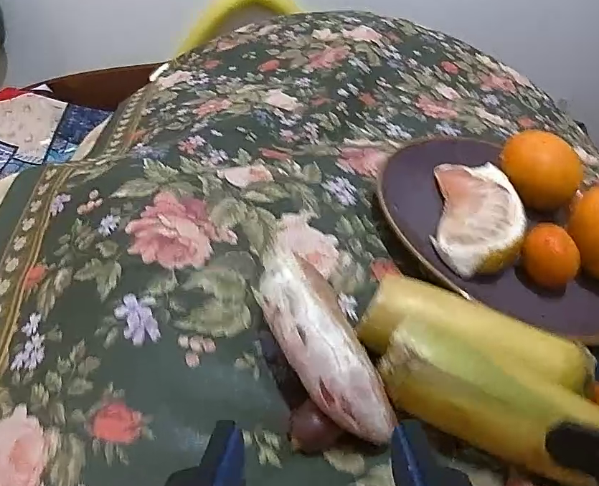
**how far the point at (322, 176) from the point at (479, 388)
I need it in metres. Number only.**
0.181

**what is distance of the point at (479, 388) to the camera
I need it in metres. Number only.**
0.135

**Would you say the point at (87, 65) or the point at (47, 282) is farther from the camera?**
point at (87, 65)

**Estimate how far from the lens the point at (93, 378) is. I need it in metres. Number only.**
0.159

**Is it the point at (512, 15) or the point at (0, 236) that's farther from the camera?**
point at (512, 15)

